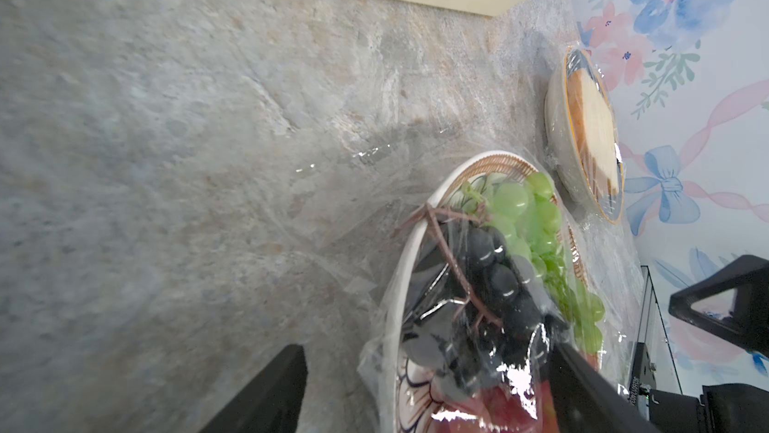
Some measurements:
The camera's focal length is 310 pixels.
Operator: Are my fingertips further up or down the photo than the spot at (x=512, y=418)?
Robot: up
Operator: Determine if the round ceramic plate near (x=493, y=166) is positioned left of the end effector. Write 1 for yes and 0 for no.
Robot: 0
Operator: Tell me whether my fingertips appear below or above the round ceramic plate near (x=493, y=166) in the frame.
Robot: below
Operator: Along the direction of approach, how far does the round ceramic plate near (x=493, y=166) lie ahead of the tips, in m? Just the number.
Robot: 0.087
